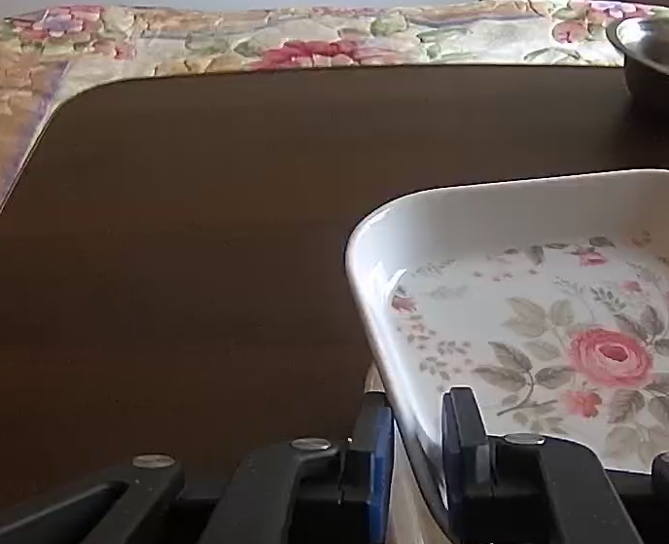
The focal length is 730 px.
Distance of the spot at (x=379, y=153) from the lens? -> 379 millimeters
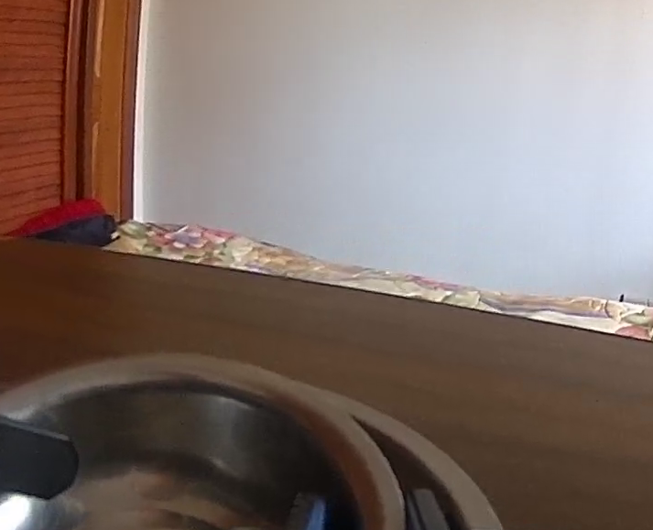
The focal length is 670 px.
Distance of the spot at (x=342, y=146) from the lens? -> 2170 millimeters
